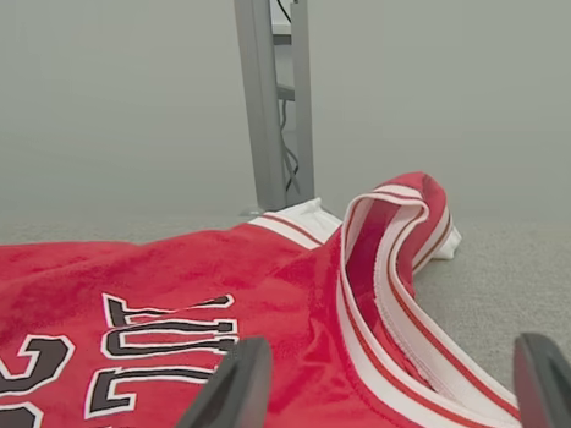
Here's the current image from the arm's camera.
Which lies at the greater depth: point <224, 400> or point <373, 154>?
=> point <373, 154>
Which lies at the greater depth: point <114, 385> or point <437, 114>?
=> point <437, 114>
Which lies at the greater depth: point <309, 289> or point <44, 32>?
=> point <44, 32>
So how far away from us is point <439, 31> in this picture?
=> 0.642 m
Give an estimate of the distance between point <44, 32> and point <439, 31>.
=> 0.417 m
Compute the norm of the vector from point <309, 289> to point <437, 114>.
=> 0.436 m
